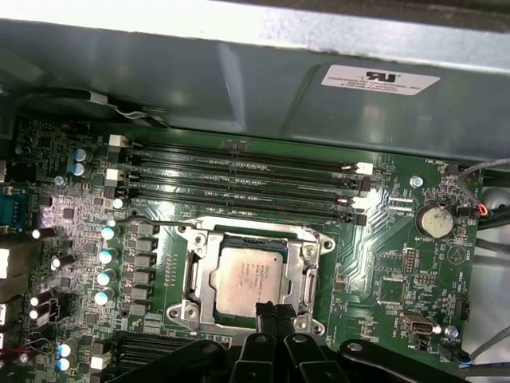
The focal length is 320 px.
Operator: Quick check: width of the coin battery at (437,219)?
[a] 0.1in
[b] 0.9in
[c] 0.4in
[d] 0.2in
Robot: b
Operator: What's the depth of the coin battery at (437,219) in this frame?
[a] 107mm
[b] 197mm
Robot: b
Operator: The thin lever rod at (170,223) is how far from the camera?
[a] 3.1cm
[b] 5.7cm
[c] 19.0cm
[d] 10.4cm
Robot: c
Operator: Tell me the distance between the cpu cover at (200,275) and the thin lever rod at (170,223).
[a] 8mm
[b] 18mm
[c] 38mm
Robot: c
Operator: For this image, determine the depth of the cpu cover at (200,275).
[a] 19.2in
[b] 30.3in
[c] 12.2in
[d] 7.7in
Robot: d
